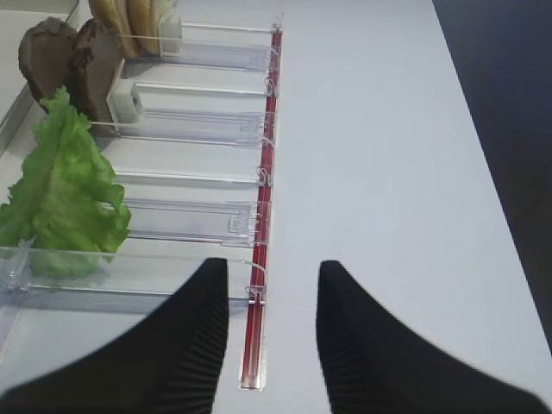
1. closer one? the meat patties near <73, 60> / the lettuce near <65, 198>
The lettuce, by the look of it.
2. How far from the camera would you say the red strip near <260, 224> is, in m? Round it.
Its depth is about 0.34 m.
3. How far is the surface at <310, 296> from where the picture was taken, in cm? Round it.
Maybe 30 cm.
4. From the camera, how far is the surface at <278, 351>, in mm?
Approximately 280 mm.
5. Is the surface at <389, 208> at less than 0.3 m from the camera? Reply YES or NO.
NO.
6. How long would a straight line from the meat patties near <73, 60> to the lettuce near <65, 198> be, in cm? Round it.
Looks like 11 cm.
